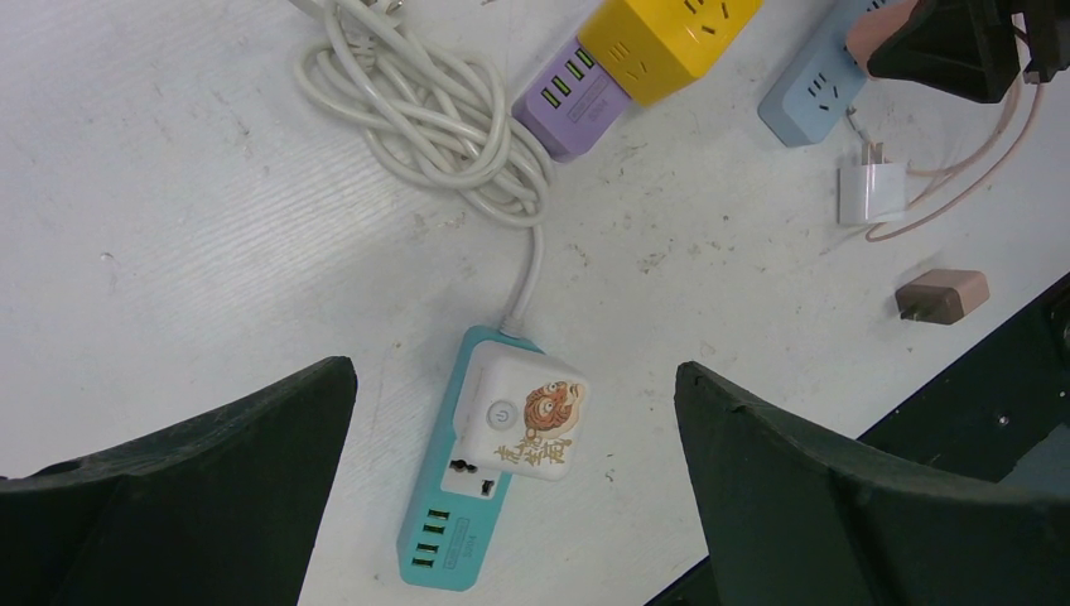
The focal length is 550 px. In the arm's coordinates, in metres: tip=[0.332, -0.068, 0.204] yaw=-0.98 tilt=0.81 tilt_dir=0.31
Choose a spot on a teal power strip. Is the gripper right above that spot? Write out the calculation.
Teal power strip: at (444, 530)
Where the gripper would land: (436, 301)
Error right in the picture ≈ 0.001 m
Error up in the picture ≈ -0.135 m
Picture right, in the arm's axes = (cos(yaw), sin(yaw)) = (cos(-0.98), sin(-0.98)) = (0.557, -0.830)
Picture up, in the arm's axes = (-sin(yaw), cos(yaw)) = (0.830, 0.557)
Move = error right × picture right + error up × picture up = 0.001 × (0.557, -0.830) + (-0.135) × (0.830, 0.557) = (-0.111, -0.076) m
Target = tip + move = (0.332, -0.068) + (-0.111, -0.076) = (0.221, -0.144) m
Distance to move = √((-0.111)² + (-0.076)²) = 0.135 m
Lined up (within 0.02 m)? 0.135 ≥ 0.02, so no
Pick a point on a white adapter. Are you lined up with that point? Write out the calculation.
White adapter: at (523, 423)
Where the gripper would land: (436, 301)
Error right in the picture ≈ 0.032 m
Error up in the picture ≈ -0.051 m
Picture right, in the arm's axes = (cos(yaw), sin(yaw)) = (cos(-0.98), sin(-0.98)) = (0.557, -0.830)
Picture up, in the arm's axes = (-sin(yaw), cos(yaw)) = (0.830, 0.557)
Move = error right × picture right + error up × picture up = 0.032 × (0.557, -0.830) + (-0.051) × (0.830, 0.557) = (-0.025, -0.055) m
Target = tip + move = (0.332, -0.068) + (-0.025, -0.055) = (0.307, -0.123) m
Distance to move = √((-0.025)² + (-0.055)²) = 0.060 m
Lined up (within 0.02 m)? 0.060 ≥ 0.02, so no
